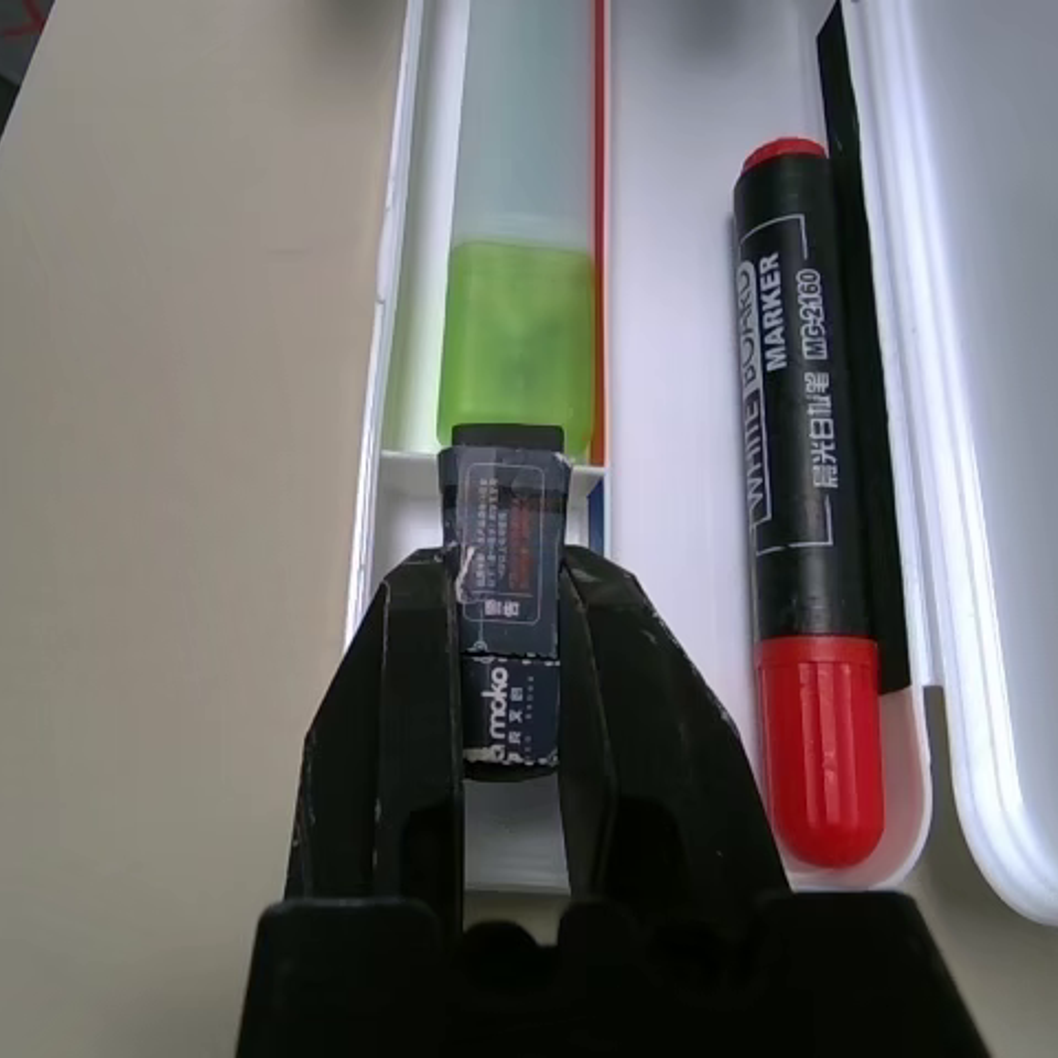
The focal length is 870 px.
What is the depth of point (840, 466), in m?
0.136
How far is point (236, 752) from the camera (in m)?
0.134
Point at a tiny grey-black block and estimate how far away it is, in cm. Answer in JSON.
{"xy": [505, 640], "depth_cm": 10.3}
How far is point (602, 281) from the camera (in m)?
0.147
